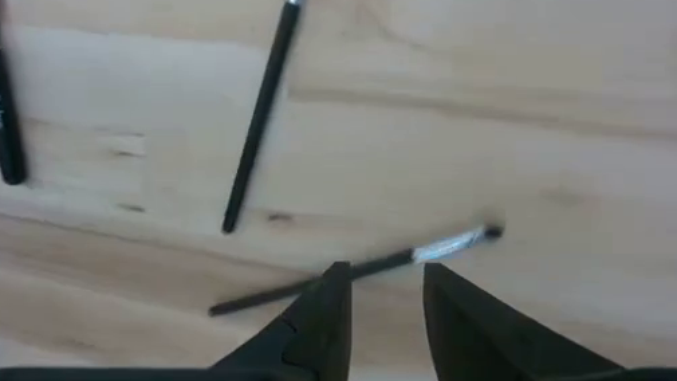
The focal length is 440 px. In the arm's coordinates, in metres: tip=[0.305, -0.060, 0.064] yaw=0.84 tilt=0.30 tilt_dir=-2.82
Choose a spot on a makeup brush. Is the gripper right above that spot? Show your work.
Makeup brush: at (444, 247)
Going straight down, the gripper lands at: (418, 208)
Gap right in the image ≈ 0.012 m
Gap up in the image ≈ -0.016 m
Image right, in the arm's axes = (cos(yaw), sin(yaw)) = (cos(0.84), sin(0.84)) = (0.667, 0.745)
Image up, in the arm's axes = (-sin(yaw), cos(yaw)) = (-0.745, 0.667)
Move = gap right × image right + gap up × image up = 0.012 × (0.667, 0.745) + (-0.016) × (-0.745, 0.667) = (0.020, -0.002) m
Target = tip + move = (0.305, -0.060) + (0.020, -0.002) = (0.325, -0.062) m
Length of the move = √(0.020² + (-0.002)²) = 0.02010 m
Lined up (within 0.02 m)? 0.02010 ≥ 0.02, so no
